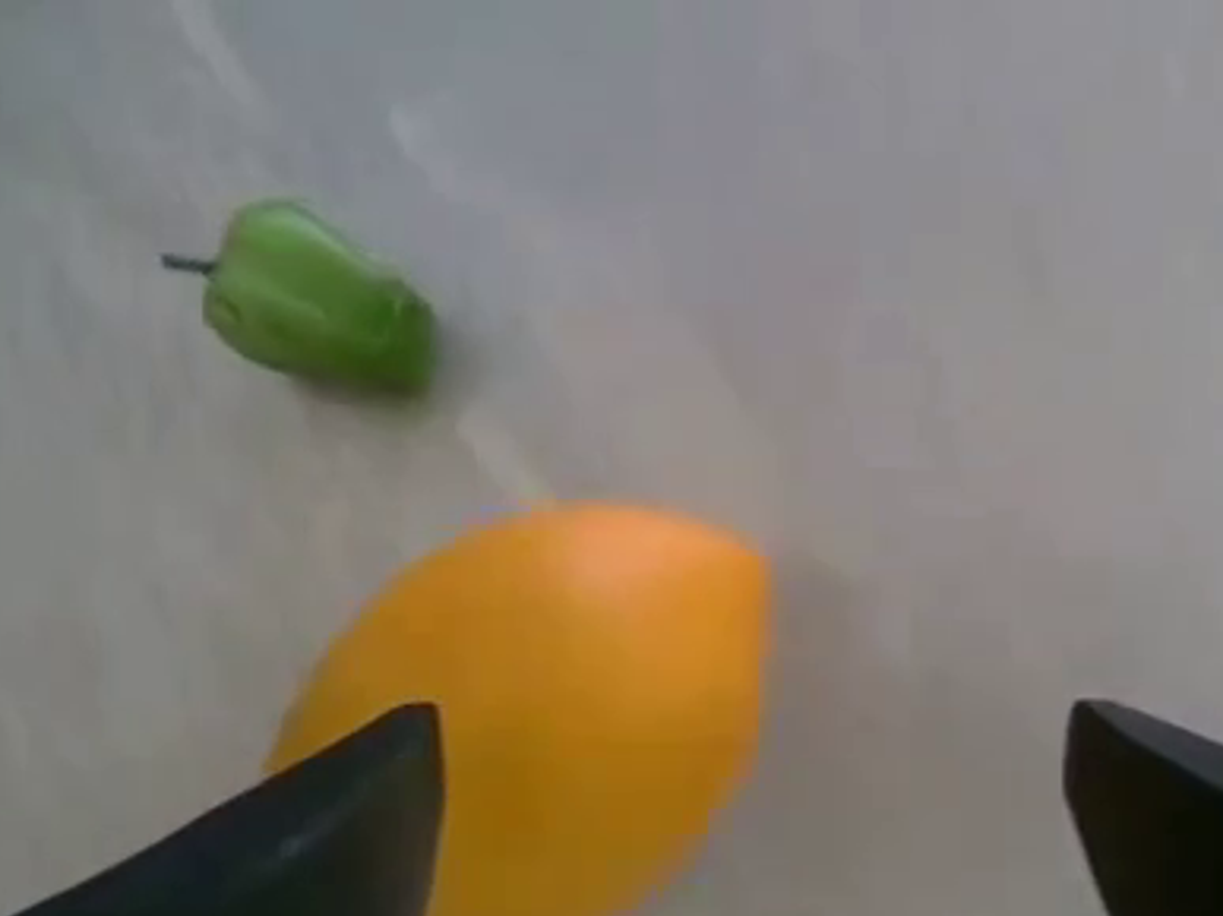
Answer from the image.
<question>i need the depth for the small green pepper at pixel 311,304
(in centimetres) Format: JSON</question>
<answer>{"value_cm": 16.3}</answer>
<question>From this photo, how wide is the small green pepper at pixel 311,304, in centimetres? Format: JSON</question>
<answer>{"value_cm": 2.3}</answer>
